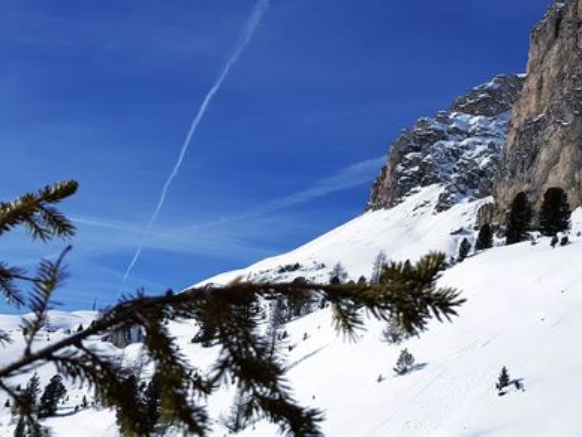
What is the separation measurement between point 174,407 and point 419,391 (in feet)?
97.2

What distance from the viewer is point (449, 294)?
5.37 ft

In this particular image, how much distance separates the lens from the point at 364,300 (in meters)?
1.67

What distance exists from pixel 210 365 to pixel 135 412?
30 centimetres

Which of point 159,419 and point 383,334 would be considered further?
point 383,334

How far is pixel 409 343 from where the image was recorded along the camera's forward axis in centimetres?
4182

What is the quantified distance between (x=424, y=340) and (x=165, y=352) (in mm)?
39004

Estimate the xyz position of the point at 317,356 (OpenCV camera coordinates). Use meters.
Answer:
(1.96, 10.09, 47.38)

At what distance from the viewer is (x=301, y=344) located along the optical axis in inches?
2274

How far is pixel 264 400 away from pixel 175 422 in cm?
23

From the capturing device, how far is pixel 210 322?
1620mm

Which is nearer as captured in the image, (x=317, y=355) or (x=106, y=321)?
(x=106, y=321)

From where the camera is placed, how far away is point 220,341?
1657mm

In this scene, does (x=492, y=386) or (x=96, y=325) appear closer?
(x=96, y=325)

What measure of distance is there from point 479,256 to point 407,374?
27.2 meters

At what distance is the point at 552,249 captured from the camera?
51.5m

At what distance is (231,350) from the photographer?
1.66 meters

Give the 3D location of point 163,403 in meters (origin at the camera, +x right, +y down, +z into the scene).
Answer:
(-0.32, 0.47, 1.64)

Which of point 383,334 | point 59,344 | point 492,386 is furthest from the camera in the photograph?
point 383,334

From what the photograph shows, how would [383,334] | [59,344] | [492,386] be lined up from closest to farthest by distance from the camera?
[59,344], [492,386], [383,334]

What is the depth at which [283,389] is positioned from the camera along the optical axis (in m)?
1.67

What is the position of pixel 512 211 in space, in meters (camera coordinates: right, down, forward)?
(25.23, -0.78, 74.03)

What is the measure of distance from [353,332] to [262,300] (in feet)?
0.86
